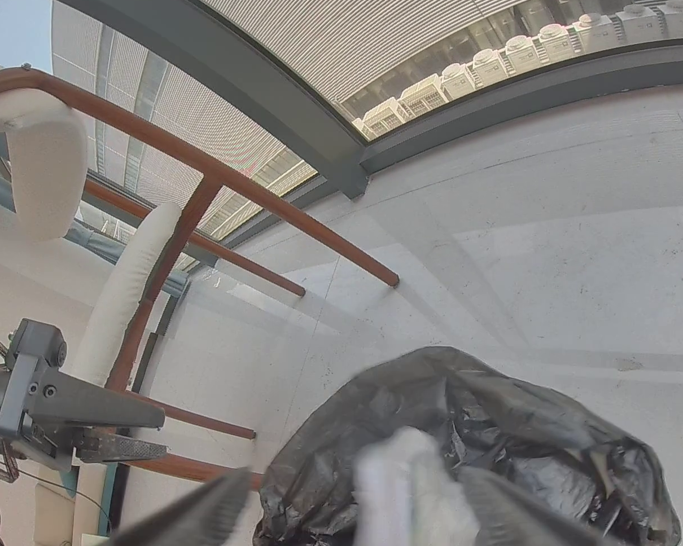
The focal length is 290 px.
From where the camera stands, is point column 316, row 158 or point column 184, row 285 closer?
Point column 316, row 158
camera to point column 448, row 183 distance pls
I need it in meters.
0.62m
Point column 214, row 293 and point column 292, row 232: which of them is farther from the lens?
Point column 214, row 293
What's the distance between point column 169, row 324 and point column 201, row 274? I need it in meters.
0.70m
